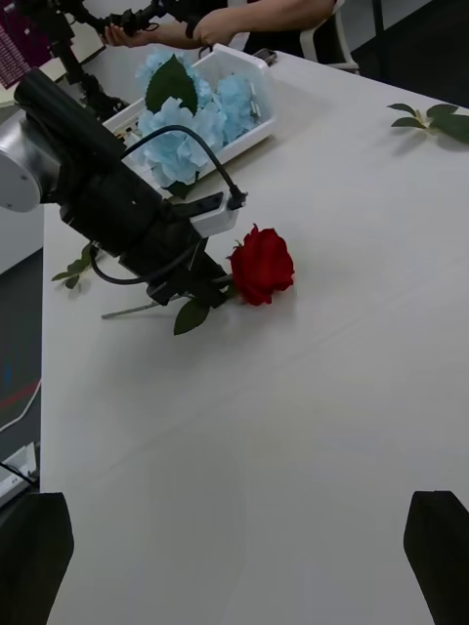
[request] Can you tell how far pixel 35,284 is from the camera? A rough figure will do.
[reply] 240 cm
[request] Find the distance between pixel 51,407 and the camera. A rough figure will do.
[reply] 51 cm
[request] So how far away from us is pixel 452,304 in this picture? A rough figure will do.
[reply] 37 cm
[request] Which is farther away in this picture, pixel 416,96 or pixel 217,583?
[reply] pixel 416,96
